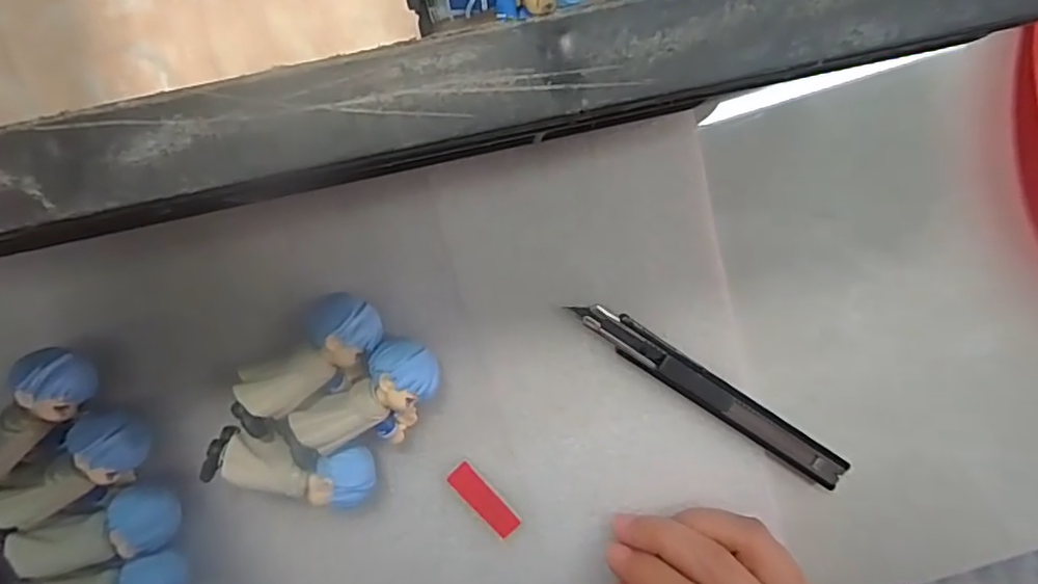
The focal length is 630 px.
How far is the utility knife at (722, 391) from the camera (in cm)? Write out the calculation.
Edge pixels: (580, 307), (839, 479)
Physical span across the line of sight ≈ 13.3 cm
Apparent span = √((839 − 580)² + (479 − 307)²) = 311 px
Distance from the camera = focal length × physical span ÷ apparent span = 630 × 13.3 ÷ 311 = 26.9 cm
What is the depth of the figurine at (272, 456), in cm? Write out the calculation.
Edge pixels: (206, 455), (377, 481)
Physical span across the line of sight ≈ 6.8 cm
Apparent span = √((377 − 206)² + (481 − 455)²) = 173 px
Distance from the camera = focal length × physical span ÷ apparent span = 630 × 6.8 ÷ 173 = 24.8 cm
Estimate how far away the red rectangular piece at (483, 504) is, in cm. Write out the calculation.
Edge pixels: (454, 468), (513, 532)
Physical span across the line of sight ≈ 3.7 cm
Apparent span = √((513 − 454)² + (532 − 468)²) = 87 px
Distance from the camera = focal length × physical span ÷ apparent span = 630 × 3.7 ÷ 87 = 26.8 cm
